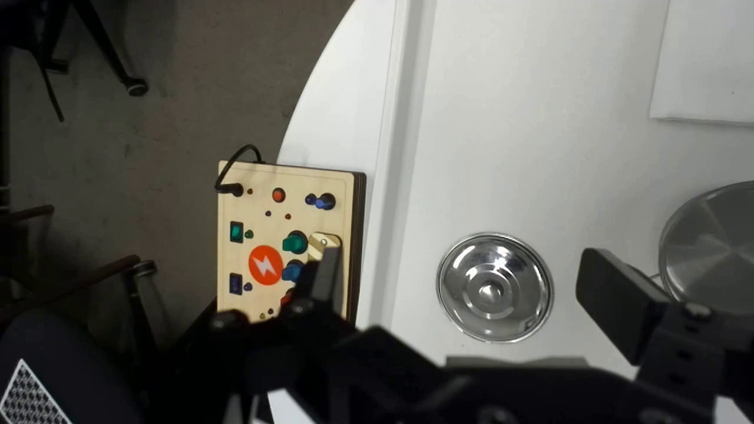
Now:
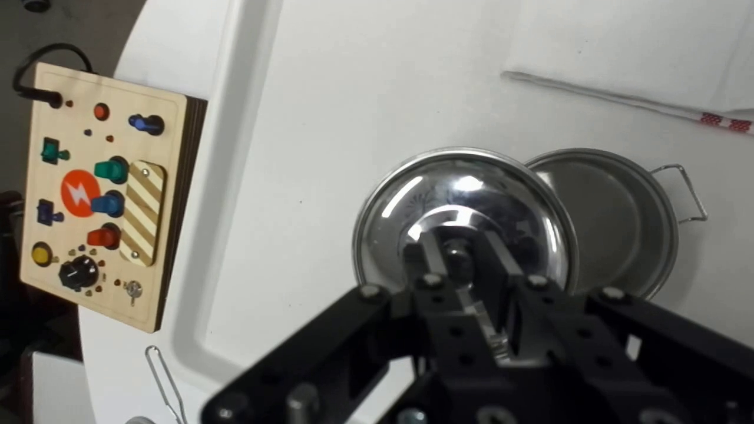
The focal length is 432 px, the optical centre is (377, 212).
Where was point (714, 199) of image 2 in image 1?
out of view
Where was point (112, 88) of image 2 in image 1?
[286, 174]
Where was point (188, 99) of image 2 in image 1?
[354, 175]
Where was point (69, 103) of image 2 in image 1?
[250, 191]
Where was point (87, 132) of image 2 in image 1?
[267, 213]
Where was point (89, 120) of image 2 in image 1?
[268, 203]
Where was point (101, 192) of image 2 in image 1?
[284, 262]
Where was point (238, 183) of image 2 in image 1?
[400, 241]
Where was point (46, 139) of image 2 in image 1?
[231, 222]
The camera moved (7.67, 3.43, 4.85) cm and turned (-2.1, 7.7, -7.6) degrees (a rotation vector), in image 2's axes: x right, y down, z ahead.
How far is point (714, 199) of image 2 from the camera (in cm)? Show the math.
Match in image 1: out of view, so can't triangulate
Depth ≈ 25.1 cm
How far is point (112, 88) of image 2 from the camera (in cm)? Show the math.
Match in image 1: (286, 174)
Lens distortion: small
Without the rotation = (286, 174) rotated by (2.1, -7.7, 7.6) degrees = (230, 140)
Disparity in x = 230 − 112 = 118 px
Pixels from centre = 230 − 377 = -147 px
Depth = (focal length × move right − pixels from centre × move ahead) / disparity = (432 × 7.67 − (-147) × 4.85) / 118 = (3313.44 − (-712.95)) / 118 = 4026.39 / 118 = 34.1 cm
